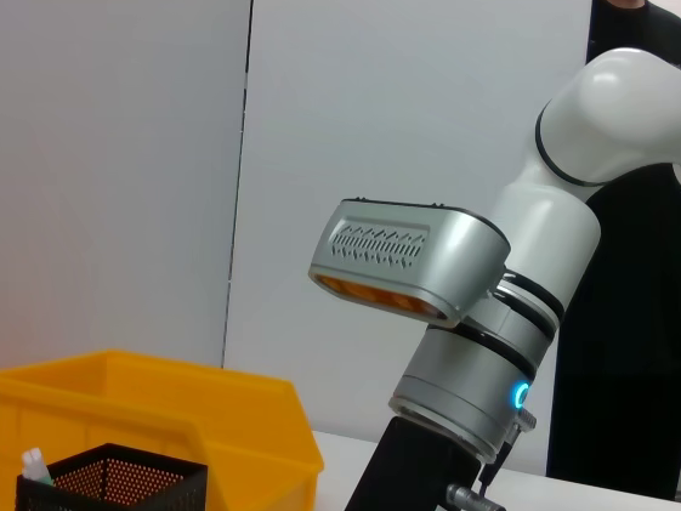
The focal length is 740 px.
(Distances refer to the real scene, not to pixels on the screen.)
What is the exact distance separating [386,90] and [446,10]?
0.11 metres

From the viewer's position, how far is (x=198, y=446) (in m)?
0.47

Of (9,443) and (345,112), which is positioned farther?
(345,112)

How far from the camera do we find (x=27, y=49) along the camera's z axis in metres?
0.60

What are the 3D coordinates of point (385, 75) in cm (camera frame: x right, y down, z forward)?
(5.2, -21.0, 86.3)

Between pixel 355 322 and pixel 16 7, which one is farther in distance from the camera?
pixel 355 322

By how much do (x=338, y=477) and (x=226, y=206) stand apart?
1.167 ft

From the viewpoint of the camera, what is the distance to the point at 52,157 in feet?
2.08

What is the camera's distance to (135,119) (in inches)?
28.63

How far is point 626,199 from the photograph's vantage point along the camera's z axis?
1.05 meters

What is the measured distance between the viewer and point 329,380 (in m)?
0.89

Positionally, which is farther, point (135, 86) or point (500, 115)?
point (500, 115)

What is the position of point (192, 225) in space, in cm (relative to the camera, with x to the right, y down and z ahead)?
(-16.9, -3.5, 84.0)

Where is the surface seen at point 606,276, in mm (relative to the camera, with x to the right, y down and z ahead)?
(376, 29, 1060)

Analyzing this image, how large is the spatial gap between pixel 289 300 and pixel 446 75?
324 millimetres

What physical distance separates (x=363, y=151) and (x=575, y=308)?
421 millimetres

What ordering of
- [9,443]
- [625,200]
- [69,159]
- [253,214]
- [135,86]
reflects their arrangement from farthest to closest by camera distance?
[625,200] → [253,214] → [135,86] → [69,159] → [9,443]

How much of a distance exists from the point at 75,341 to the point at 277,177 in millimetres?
329

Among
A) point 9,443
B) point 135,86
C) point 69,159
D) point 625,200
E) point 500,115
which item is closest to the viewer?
point 9,443

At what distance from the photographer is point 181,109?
79.7 cm

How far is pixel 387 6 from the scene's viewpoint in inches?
33.90

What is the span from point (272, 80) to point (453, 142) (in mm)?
237

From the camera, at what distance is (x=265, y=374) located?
0.92 meters
